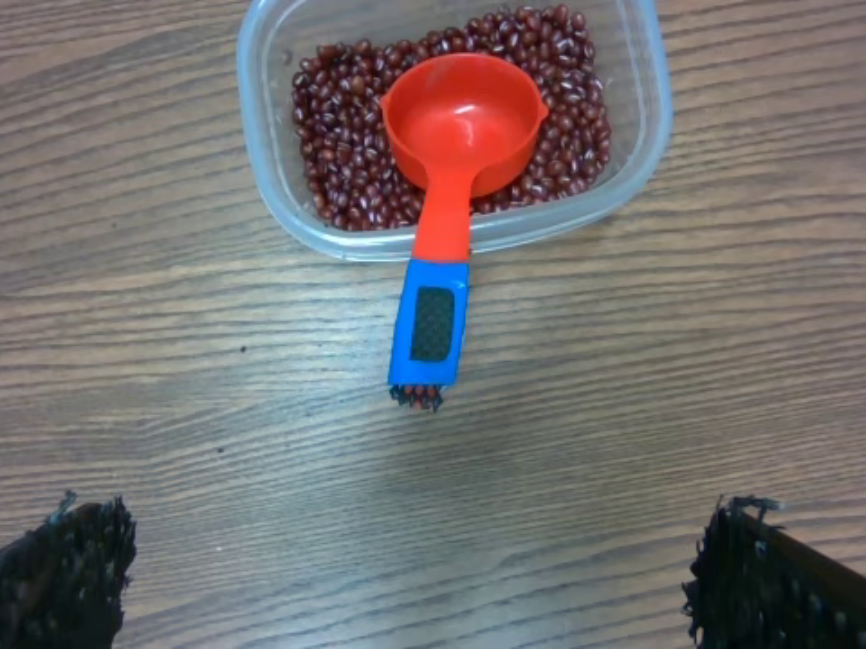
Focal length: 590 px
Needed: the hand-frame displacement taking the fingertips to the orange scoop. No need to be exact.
Right 2 cm, up 5 cm and forward 21 cm.
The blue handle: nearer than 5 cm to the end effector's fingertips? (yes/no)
No.
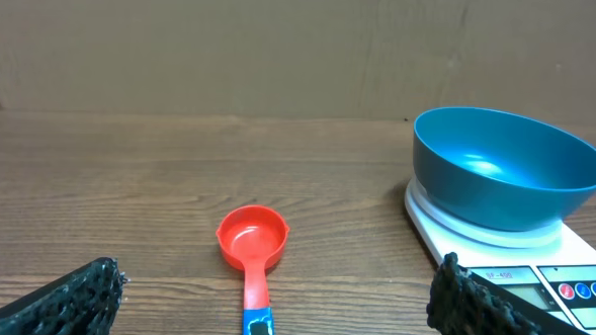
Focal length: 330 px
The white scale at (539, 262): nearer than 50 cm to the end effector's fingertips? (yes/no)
Yes.
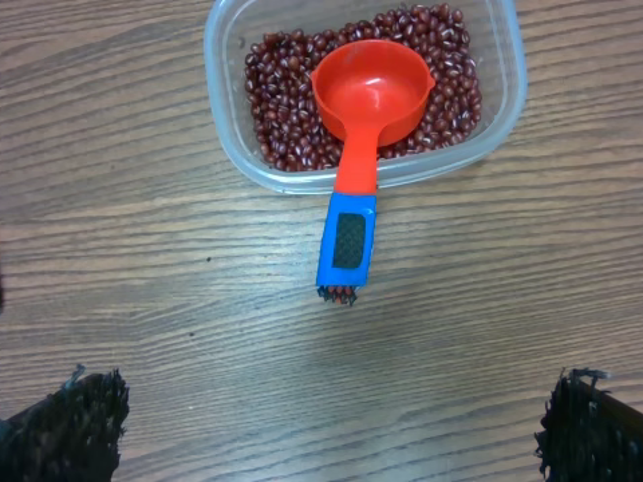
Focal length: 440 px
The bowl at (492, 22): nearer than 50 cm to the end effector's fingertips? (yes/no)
Yes.
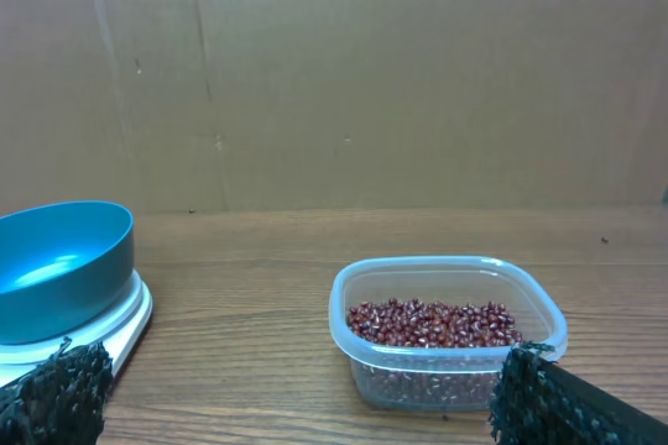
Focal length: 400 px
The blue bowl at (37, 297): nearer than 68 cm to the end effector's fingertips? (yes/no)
Yes.
